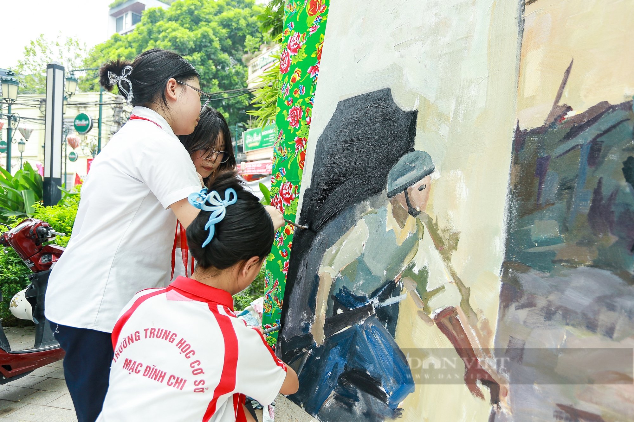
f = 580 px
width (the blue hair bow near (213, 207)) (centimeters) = 8
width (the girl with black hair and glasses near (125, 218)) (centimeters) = 48
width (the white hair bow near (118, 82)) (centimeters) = 6
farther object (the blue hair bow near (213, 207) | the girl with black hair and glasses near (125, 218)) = girl with black hair and glasses
